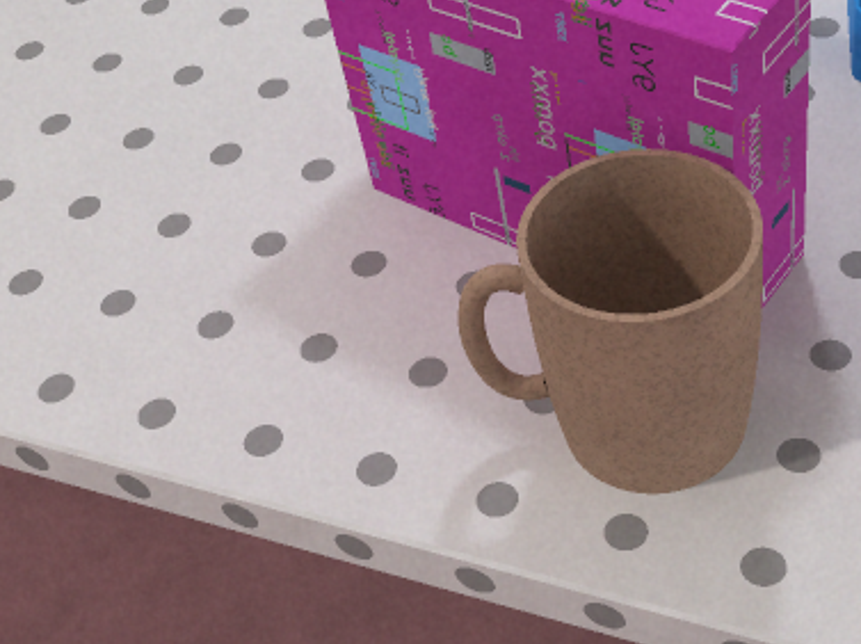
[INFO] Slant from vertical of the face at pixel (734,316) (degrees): 1
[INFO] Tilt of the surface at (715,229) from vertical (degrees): 1
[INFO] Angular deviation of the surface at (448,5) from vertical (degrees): 0
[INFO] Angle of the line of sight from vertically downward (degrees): 43
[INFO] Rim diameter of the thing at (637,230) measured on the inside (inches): 3.1
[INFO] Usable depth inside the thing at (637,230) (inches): 4.0
